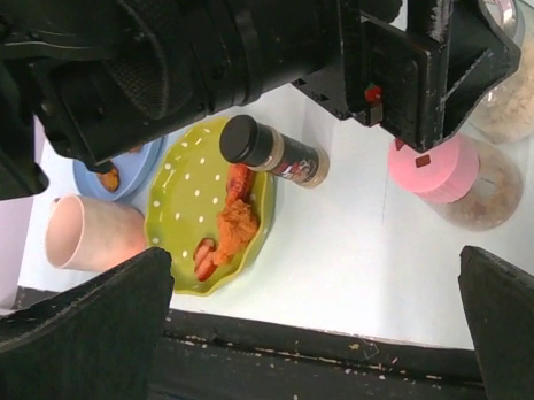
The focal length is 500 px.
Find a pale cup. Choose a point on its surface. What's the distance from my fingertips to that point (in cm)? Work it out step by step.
Where the fingertips would meet: pixel (314, 257), depth ≈ 14.9 cm
Pale cup: pixel (90, 235), depth ≈ 55.2 cm
Forward = object depth - fingertip depth = 55.2 - 14.9 = 40.3 cm
Right of the fingertips ≈ -25.4 cm
Down from the fingertips ≈ 2.1 cm
Distance = √(forward² + right² + down²) = √(40.3² + (-25.4)² + 2.1²) = 47.7 cm
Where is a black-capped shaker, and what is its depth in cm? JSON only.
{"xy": [273, 153], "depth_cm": 41.2}
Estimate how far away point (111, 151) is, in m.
0.18
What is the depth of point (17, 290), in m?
0.82
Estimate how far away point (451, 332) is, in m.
0.37
